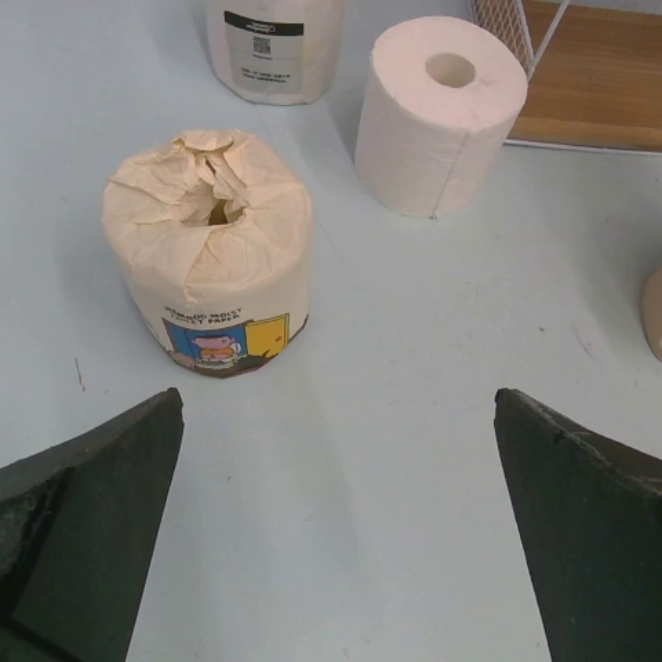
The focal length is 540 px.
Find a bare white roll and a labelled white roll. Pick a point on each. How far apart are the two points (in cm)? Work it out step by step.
Bare white roll: pixel (446, 93), depth ≈ 36.3 cm
Labelled white roll: pixel (275, 48), depth ≈ 41.8 cm
Difference in the image plane ≈ 13.7 cm
Depth difference = 41.8 - 36.3 = 5.5 cm
Distance = √(difference in the image plane² + depth difference²) = √(13.7² + 5.5²) = 14.8 cm
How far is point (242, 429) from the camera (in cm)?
35.6
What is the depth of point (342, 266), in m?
0.415
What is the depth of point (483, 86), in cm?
36.9
